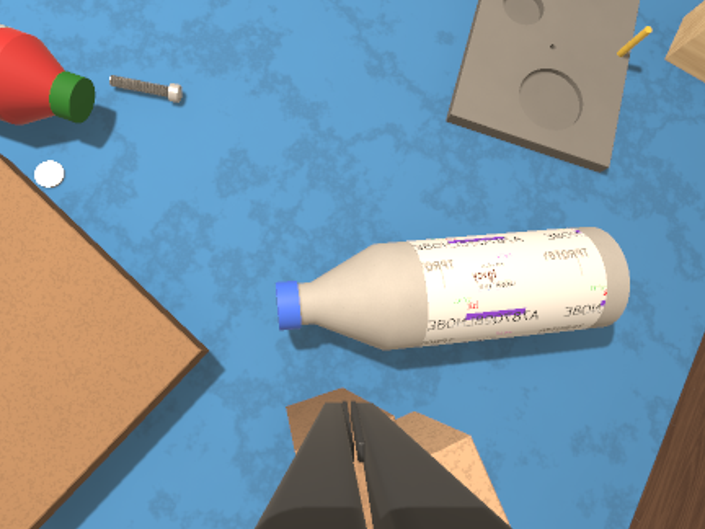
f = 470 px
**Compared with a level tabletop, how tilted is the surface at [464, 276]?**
roughly 7 degrees

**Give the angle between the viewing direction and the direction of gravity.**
roughly 14 degrees

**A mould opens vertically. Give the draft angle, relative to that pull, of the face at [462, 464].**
roughly 90 degrees

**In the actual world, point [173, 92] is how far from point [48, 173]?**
roughly 10.3 cm

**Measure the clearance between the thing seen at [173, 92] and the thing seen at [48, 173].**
roughly 6.7 cm

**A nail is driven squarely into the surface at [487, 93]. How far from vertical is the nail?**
roughly 0 degrees

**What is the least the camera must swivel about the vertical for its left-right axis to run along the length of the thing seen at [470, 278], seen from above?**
roughly 7 degrees

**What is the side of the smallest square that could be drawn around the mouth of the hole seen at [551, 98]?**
roughly 5.2 cm

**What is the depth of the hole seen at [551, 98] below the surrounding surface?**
roughly 0.4 cm

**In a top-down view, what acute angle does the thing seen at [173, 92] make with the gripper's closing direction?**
roughly 9 degrees

